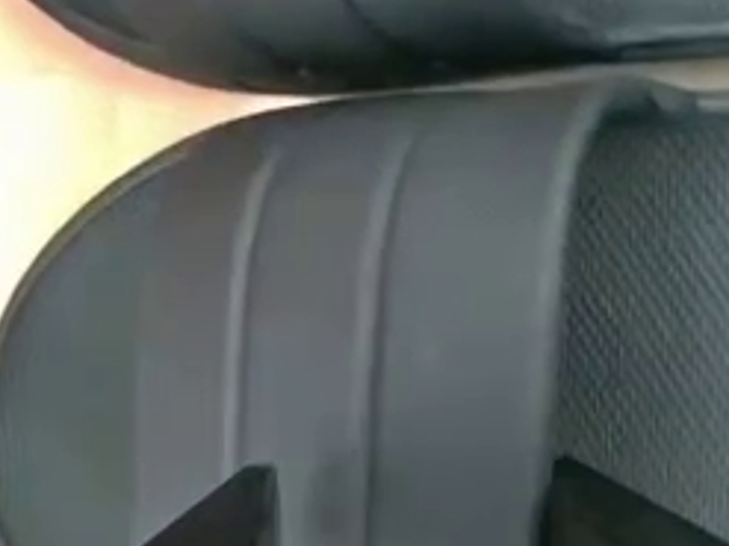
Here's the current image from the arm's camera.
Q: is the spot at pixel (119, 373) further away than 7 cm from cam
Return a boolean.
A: True
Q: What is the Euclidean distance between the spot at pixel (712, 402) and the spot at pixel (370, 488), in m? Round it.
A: 0.05 m.
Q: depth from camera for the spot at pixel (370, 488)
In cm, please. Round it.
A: 11 cm.
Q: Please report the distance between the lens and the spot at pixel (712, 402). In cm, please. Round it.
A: 12 cm.
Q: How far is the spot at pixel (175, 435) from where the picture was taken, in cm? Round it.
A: 13 cm.
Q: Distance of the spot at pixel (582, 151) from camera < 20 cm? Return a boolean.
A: True
